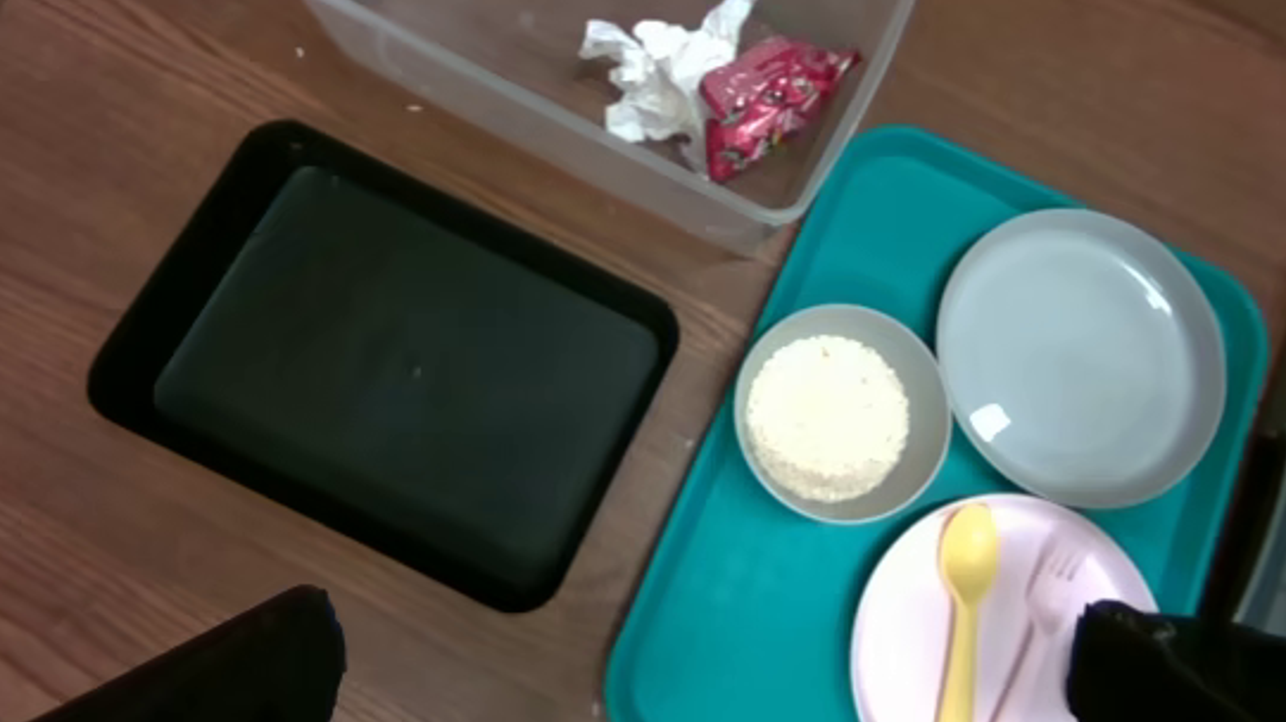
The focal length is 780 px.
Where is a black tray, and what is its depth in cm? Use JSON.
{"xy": [369, 352], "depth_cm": 44.7}
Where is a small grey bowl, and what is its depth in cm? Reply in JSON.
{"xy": [852, 321], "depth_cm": 44.5}
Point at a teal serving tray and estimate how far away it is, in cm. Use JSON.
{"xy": [730, 701], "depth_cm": 42.9}
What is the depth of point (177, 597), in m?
0.415
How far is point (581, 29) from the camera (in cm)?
50.1
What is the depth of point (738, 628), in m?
0.437
